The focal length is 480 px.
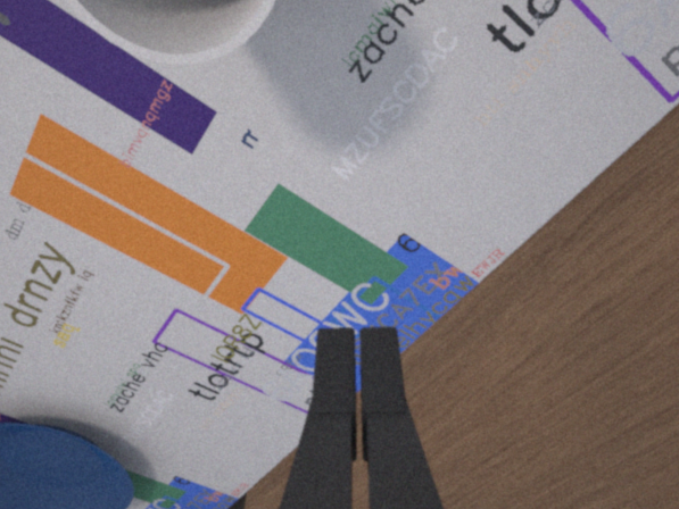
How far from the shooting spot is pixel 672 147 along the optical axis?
0.99 m

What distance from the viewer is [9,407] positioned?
394mm

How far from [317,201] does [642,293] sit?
121.6cm

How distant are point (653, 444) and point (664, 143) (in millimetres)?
1088

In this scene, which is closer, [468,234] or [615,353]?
[468,234]

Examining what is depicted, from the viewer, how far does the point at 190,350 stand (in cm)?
35.8

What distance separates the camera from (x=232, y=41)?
14.3 centimetres

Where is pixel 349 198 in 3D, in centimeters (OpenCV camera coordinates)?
(0.6, -3.4, 28.8)

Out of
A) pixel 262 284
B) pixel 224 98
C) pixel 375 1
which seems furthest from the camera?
pixel 262 284

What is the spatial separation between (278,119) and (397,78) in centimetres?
6.8

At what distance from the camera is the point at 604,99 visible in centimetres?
25.4

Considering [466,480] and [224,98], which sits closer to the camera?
[224,98]

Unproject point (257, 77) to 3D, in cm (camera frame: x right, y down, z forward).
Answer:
(-4.3, -9.2, 25.0)

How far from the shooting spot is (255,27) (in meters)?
0.14

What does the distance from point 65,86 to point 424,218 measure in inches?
8.34

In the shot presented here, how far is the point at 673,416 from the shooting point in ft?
4.83

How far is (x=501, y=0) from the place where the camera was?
0.752 ft
